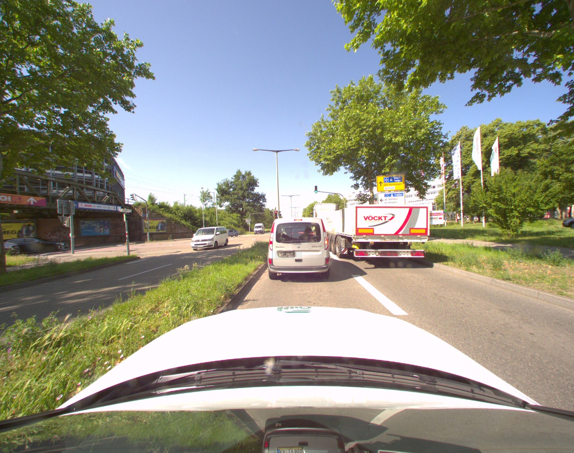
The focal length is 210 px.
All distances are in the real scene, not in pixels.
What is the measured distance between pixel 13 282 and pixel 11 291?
0.49 m

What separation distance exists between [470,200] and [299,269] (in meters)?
17.4

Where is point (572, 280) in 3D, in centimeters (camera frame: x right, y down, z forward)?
(606, 117, 462)

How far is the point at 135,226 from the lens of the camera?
38.1 metres

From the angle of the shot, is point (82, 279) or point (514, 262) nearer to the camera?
point (514, 262)

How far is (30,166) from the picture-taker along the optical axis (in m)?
11.2

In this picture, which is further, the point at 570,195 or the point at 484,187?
the point at 570,195

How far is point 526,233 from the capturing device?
53.9 ft

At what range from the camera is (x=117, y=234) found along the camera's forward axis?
3671cm

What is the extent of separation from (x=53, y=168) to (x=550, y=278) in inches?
836

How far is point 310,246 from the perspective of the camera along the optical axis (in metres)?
5.83

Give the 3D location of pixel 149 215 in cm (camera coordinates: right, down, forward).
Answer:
(-2588, -171, 3922)

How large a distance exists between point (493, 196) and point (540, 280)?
13118 millimetres

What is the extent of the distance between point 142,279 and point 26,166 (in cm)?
1078

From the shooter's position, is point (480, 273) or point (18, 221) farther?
point (18, 221)

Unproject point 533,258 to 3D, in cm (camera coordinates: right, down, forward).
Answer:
(848, 113, 752)

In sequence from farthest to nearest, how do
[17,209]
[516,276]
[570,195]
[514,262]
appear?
[17,209] > [570,195] > [514,262] > [516,276]

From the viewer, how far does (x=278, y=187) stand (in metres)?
24.7

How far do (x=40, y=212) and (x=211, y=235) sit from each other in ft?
99.6

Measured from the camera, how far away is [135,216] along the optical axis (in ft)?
126

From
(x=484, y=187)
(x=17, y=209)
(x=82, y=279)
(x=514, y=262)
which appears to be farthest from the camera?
(x=17, y=209)

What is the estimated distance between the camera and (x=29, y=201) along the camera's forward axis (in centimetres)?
2399

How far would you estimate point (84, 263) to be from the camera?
10960mm
